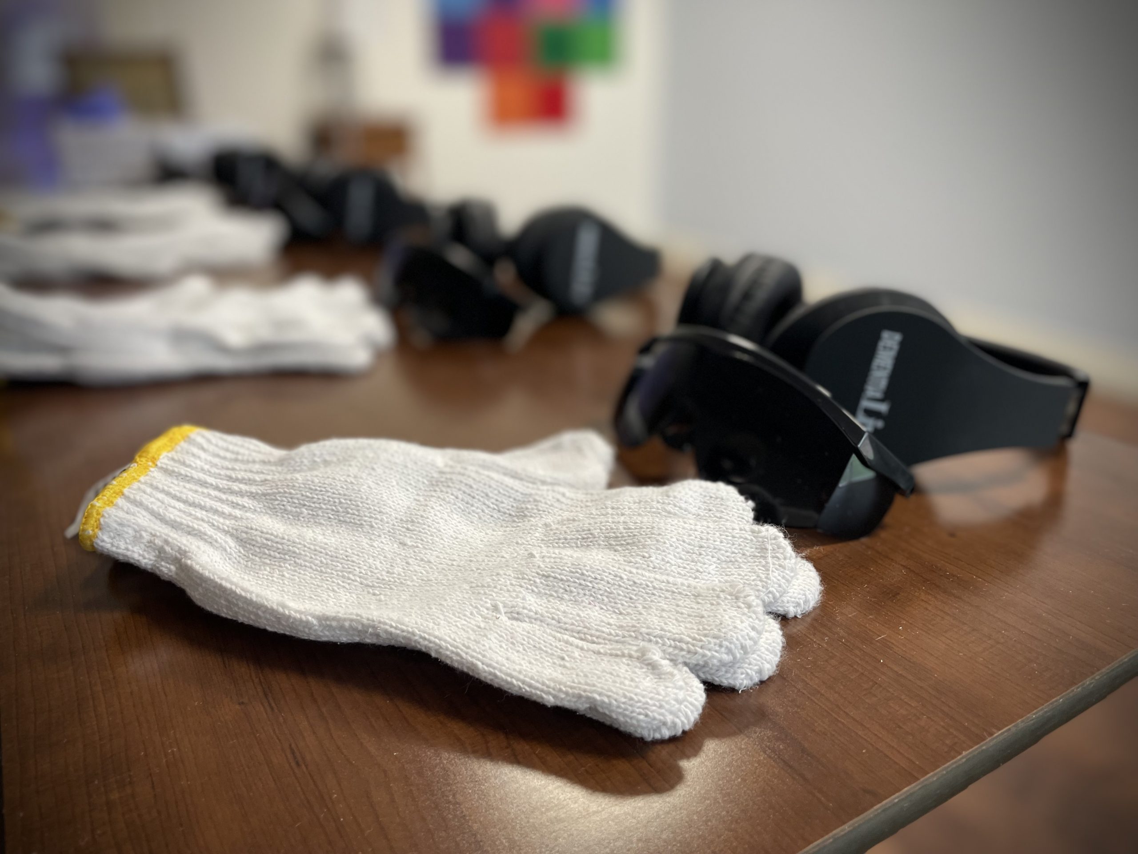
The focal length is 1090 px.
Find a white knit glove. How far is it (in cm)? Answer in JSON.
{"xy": [472, 564], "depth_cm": 31.9}
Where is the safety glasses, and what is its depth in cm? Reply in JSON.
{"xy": [761, 430], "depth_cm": 36.1}
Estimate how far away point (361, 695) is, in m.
0.289
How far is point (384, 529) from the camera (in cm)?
33.2
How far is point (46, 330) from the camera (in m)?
0.509
